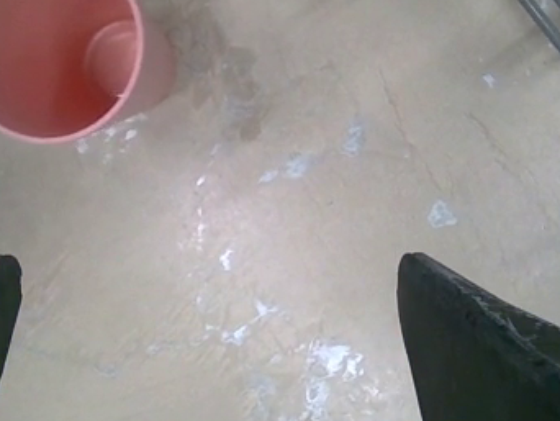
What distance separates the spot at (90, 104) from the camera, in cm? 37.7 centimeters
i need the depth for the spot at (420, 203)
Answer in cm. 39.2 centimeters
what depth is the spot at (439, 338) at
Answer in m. 0.121 meters
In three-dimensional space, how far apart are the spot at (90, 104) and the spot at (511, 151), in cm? 25.4 centimeters
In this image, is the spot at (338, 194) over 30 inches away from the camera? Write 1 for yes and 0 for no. 0
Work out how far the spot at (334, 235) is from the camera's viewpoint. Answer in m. 0.397 meters
